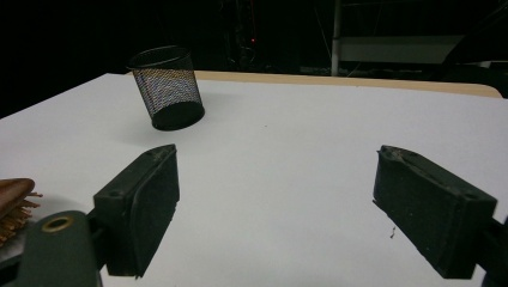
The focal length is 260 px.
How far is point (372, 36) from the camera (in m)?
1.479
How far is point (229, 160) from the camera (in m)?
0.300
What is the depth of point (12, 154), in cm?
37.3
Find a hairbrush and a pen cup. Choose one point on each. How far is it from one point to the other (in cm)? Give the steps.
Hairbrush: pixel (16, 188), depth ~ 23.4 cm
Pen cup: pixel (159, 66), depth ~ 32.1 cm
Offset across the image ~ 16.8 cm
Depth offset = 32.1 - 23.4 = 8.7 cm
Straight-line distance = sqrt(offset across the image**2 + depth offset**2) = sqrt(16.8**2 + 8.7**2) = 18.9 cm
